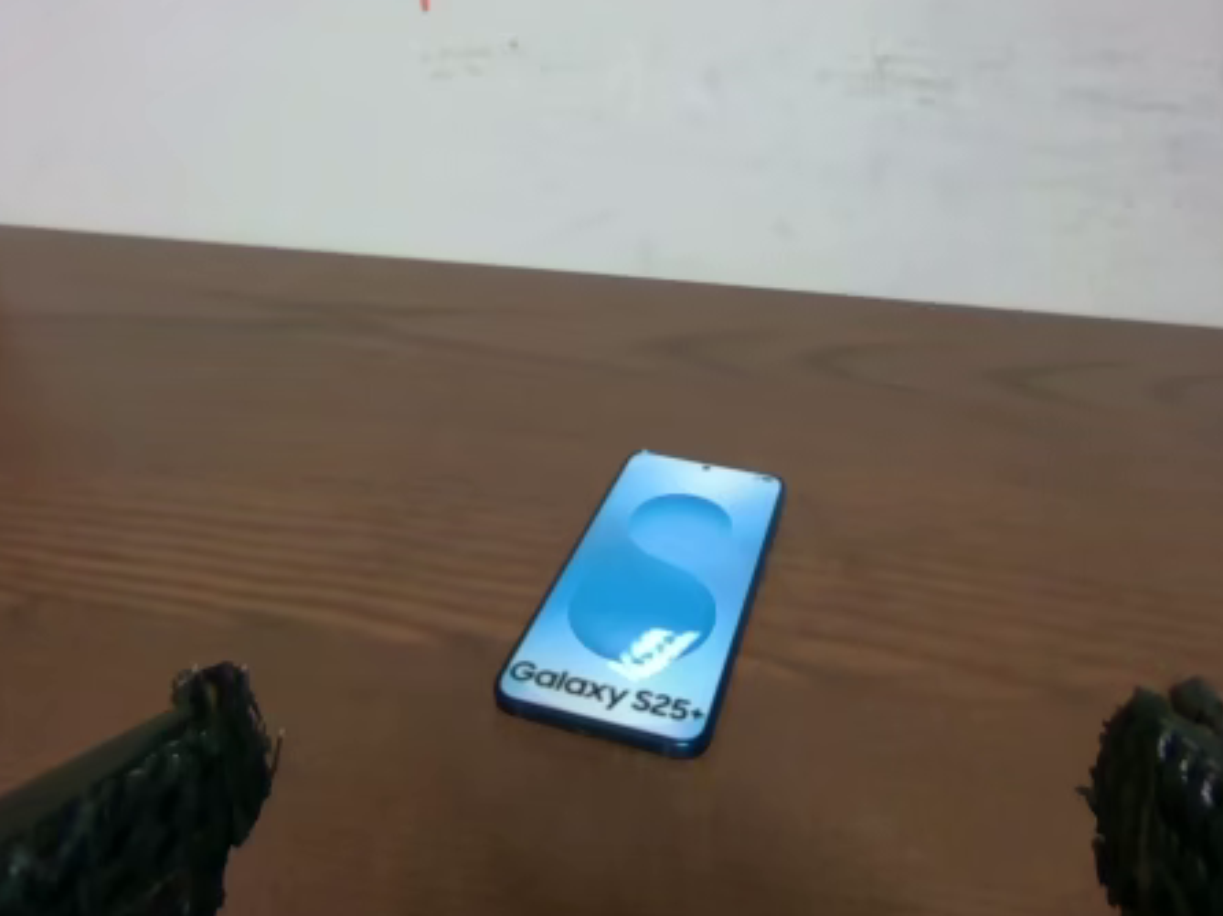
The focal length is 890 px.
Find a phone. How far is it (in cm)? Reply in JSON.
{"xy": [621, 662], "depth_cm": 30.9}
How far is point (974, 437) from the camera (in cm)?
46.3
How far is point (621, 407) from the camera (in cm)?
46.9
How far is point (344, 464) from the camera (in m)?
0.412
